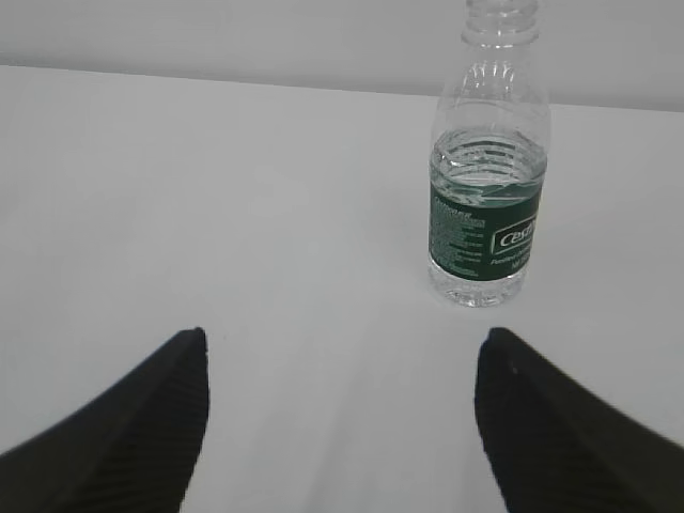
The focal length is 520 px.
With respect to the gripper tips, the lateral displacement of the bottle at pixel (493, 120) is 7 centimetres to the right.
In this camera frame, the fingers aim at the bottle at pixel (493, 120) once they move up.
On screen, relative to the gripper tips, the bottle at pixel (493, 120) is higher.
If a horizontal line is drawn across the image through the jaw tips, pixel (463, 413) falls below it.
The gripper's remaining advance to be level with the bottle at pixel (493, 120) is 14 centimetres.
